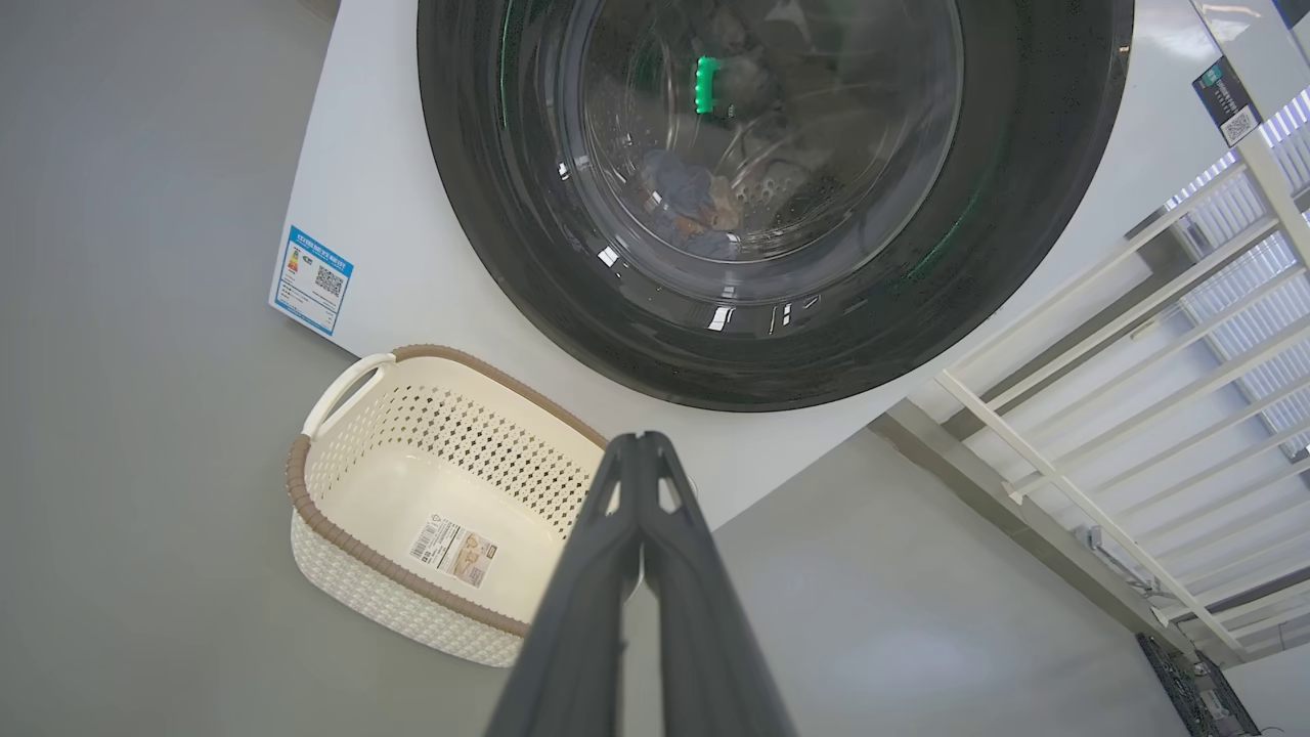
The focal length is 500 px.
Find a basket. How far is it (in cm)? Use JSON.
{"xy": [438, 474], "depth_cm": 53.5}
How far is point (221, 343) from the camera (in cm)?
48.8
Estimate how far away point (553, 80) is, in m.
0.370
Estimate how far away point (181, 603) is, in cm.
34.9
